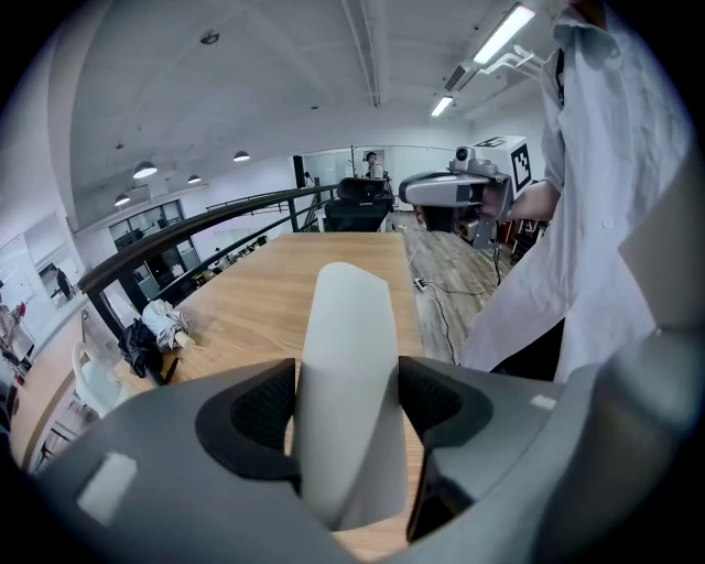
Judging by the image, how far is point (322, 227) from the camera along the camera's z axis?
5.917ft

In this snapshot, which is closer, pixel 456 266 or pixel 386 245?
pixel 386 245

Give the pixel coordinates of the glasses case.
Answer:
(347,375)

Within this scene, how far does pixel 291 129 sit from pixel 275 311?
653.0 centimetres

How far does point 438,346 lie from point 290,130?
6.82 metres

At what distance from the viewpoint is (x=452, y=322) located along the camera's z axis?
1325mm

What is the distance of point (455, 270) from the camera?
6.703 feet

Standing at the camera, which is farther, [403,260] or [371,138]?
[371,138]

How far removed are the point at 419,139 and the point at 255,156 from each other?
18.382ft

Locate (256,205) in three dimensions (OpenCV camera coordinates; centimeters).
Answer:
(-63.8, -50.8, 101.2)

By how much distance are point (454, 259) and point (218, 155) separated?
7.88 meters

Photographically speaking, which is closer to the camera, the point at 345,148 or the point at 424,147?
the point at 424,147

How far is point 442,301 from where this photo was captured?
1.57 metres

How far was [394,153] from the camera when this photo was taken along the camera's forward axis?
4489 millimetres

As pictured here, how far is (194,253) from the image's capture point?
574.7cm

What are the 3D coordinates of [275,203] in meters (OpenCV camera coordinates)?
(-0.599, -0.627, 1.247)

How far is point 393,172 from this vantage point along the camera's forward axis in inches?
188.50

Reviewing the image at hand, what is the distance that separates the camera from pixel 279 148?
4656 mm
